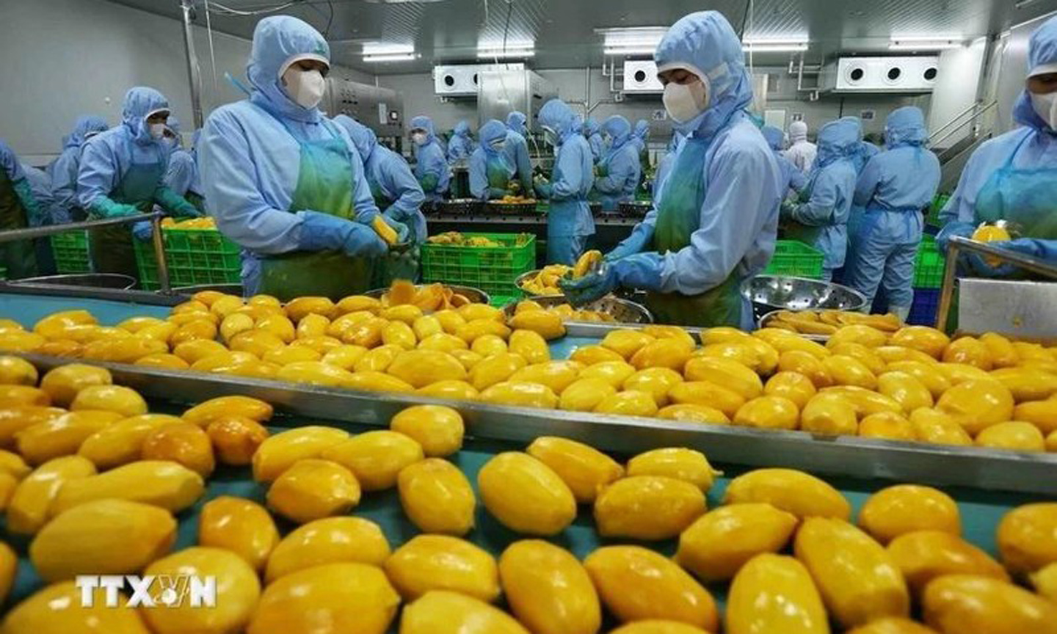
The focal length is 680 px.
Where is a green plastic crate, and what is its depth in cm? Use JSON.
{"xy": [482, 263], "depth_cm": 255.4}
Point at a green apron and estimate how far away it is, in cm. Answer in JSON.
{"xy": [677, 238], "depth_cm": 165.3}
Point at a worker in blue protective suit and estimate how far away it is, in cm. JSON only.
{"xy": [702, 191], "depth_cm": 157.9}
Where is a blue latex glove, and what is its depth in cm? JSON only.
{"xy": [338, 235], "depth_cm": 167.5}
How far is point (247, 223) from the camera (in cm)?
164.8
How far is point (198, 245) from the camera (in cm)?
249.8
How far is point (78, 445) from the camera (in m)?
0.777
